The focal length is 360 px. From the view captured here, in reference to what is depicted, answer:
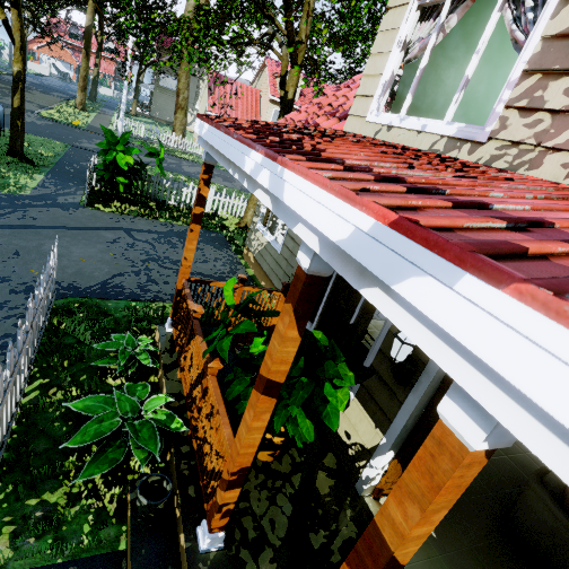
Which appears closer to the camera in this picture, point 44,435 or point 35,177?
point 44,435

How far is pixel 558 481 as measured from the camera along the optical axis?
154 inches

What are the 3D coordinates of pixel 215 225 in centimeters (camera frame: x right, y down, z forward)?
(-251, -209, 1315)

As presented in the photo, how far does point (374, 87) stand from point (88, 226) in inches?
315

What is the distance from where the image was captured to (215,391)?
335cm

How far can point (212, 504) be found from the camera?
286 cm

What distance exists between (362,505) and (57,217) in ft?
32.2

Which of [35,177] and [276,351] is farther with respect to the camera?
[35,177]

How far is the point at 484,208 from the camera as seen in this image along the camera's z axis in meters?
1.54

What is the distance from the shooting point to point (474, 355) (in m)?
0.93

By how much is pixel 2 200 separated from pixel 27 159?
4.93m

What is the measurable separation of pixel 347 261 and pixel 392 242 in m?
0.33

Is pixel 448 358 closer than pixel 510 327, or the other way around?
pixel 510 327

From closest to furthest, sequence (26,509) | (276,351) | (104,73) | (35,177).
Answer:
(276,351), (26,509), (35,177), (104,73)

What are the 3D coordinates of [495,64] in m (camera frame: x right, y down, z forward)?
(3.15, -3.27, 5.64)

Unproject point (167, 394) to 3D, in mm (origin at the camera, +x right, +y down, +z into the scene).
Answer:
(-1422, 1347, 4310)

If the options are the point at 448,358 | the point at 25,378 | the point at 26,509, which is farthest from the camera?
the point at 25,378

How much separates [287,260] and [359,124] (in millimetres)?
3863

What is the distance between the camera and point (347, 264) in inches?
58.1

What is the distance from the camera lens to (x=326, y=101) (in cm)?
944

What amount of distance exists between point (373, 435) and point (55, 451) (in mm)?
3443

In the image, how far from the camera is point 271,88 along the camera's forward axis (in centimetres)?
3439

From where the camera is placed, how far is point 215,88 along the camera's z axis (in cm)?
3486
